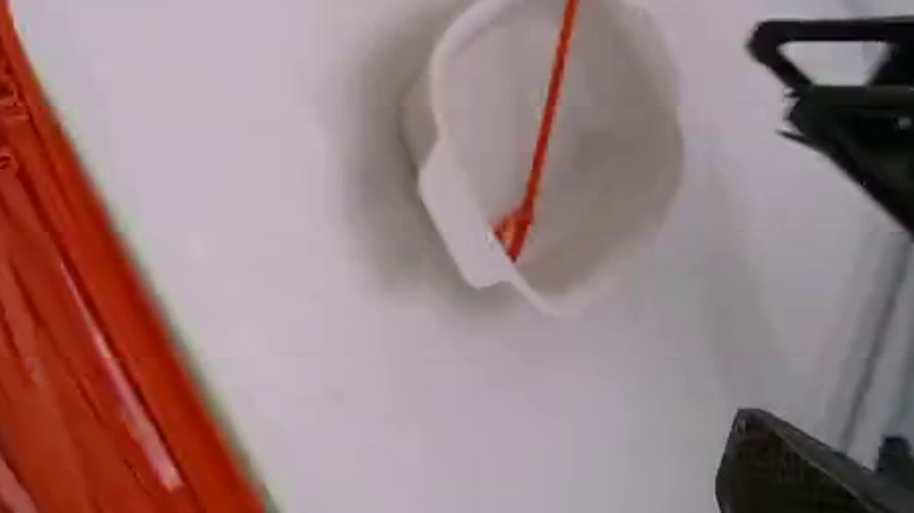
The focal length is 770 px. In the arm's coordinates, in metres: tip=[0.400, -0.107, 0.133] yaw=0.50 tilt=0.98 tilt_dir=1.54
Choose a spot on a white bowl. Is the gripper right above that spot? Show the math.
White bowl: at (474, 105)
Spot straight below the gripper: (18, 451)
Gap right in the picture ≈ 0.202 m
Gap up in the picture ≈ 0.163 m
Picture right, in the arm's axes = (cos(yaw), sin(yaw)) = (cos(0.50), sin(0.50)) = (0.878, 0.479)
Picture up, in the arm's axes = (-sin(yaw), cos(yaw)) = (-0.479, 0.878)
Move = gap right × picture right + gap up × picture up = 0.202 × (0.878, 0.479) + 0.163 × (-0.479, 0.878) = (0.099, 0.240) m
New position = tip + move = (0.400, -0.107) + (0.099, 0.240) = (0.499, 0.133) m
Distance to move = √(0.099² + 0.240²) = 0.260 m
Lined up (within 0.02 m)? 0.260 ≥ 0.02, so no
